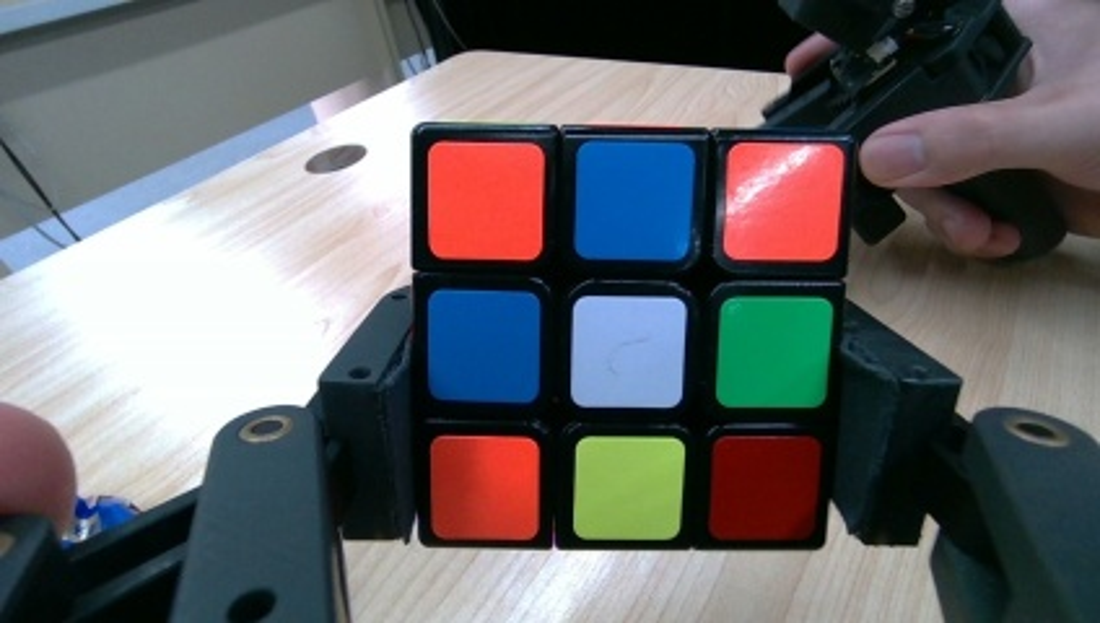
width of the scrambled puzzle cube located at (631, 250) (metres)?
0.059 m.
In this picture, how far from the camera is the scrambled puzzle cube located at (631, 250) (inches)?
3.0 in.
